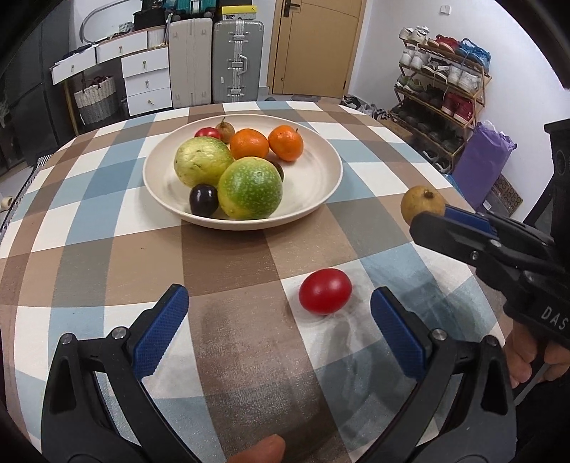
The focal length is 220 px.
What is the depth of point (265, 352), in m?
0.113
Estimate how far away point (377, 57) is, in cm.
154.2
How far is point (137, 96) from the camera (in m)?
1.125
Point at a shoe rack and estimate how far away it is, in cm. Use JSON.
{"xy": [442, 93], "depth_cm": 96.5}
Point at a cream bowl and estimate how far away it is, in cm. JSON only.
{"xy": [321, 167], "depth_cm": 23.1}
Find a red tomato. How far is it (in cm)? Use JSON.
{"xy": [325, 291], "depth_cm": 11.6}
